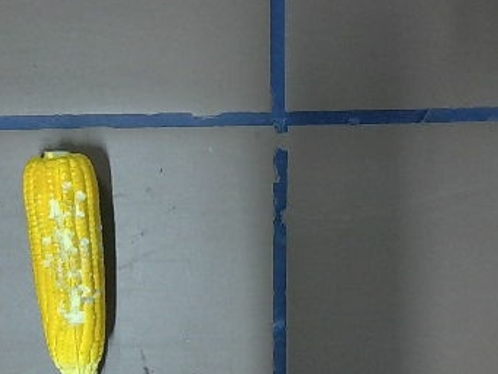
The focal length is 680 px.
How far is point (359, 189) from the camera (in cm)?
49.0
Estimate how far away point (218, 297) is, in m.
0.507
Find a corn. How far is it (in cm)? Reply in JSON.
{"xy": [60, 183], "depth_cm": 44.5}
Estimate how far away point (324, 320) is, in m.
0.509
